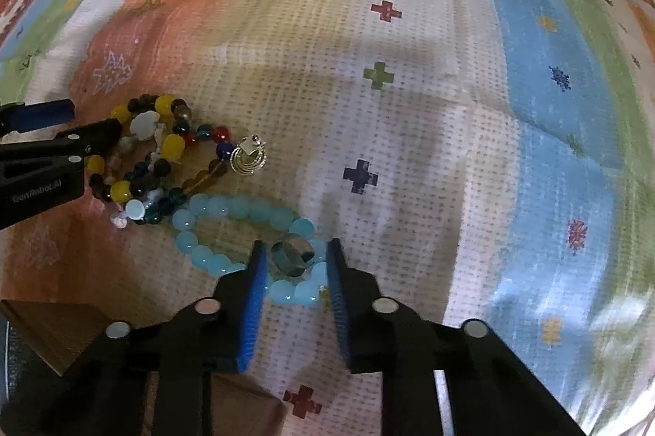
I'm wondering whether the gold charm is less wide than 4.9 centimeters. yep
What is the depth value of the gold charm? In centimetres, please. ~15 centimeters
